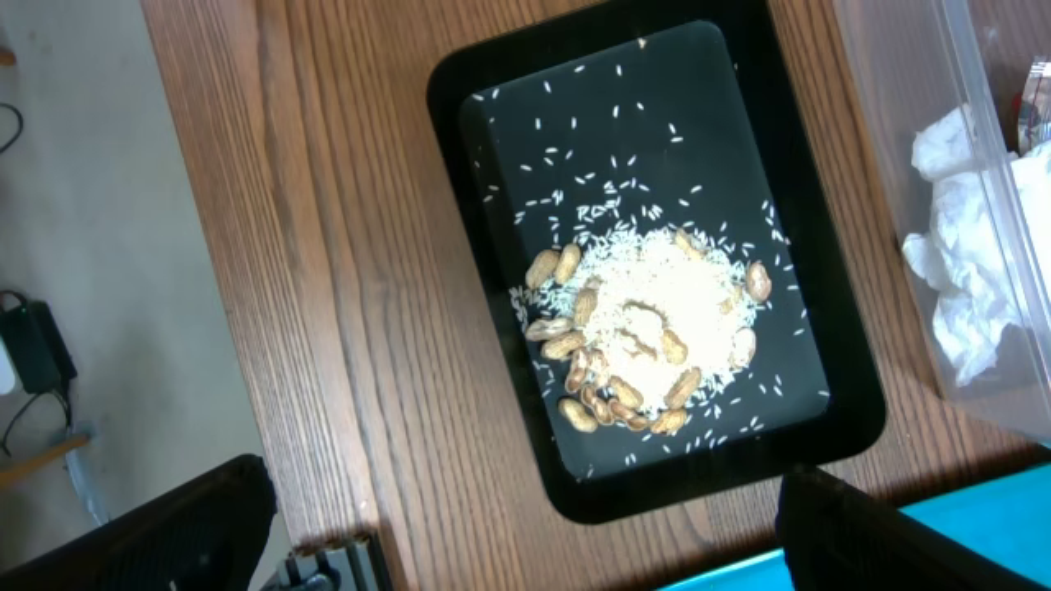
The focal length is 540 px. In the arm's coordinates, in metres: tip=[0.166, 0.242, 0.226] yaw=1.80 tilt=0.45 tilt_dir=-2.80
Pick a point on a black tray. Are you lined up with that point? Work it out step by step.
Black tray: at (603, 486)
Where the gripper would land: (544, 348)
Gap right in the picture ~ 0.038 m
Gap up in the picture ~ -0.085 m
Picture right, in the arm's axes = (cos(yaw), sin(yaw)) = (cos(1.80), sin(1.80)) = (-0.227, 0.974)
Picture up, in the arm's axes = (-sin(yaw), cos(yaw)) = (-0.974, -0.227)
Move = gap right * picture right + gap up * picture up = 0.038 * (-0.227, 0.974) + (-0.085) * (-0.974, -0.227) = (0.074, 0.056) m
Target = tip + move = (0.166, 0.242) + (0.074, 0.056) = (0.240, 0.298) m
Distance to move = sqrt(0.074**2 + 0.056**2) = 0.093 m
Lined up (within 0.02 m)? 0.093 >= 0.02, so no
